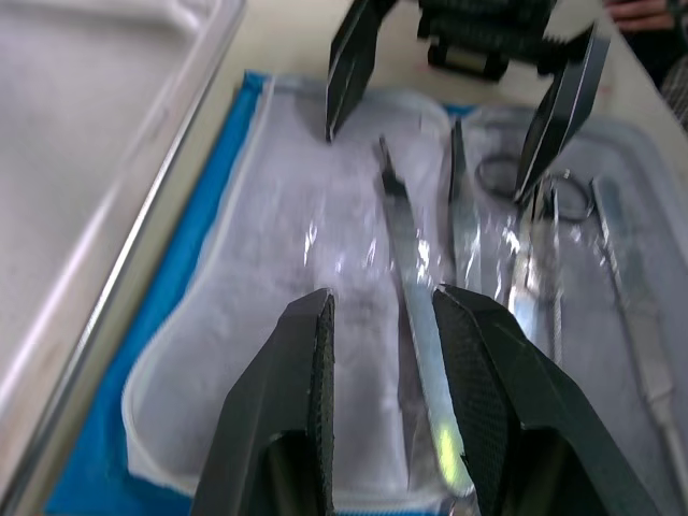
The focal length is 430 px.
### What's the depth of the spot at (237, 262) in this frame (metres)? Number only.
0.123

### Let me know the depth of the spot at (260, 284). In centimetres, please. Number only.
12.0

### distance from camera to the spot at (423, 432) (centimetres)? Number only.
10.0

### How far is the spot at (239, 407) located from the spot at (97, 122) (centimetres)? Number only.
15.2

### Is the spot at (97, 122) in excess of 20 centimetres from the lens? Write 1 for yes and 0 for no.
0

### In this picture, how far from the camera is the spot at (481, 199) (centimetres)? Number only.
14.7

